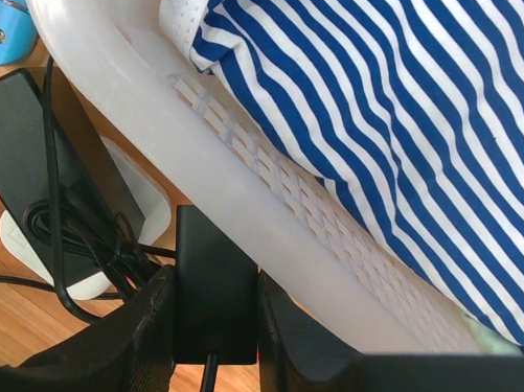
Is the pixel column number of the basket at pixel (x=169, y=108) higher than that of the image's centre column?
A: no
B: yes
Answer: A
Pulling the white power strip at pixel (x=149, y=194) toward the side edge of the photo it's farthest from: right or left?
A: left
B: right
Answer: B
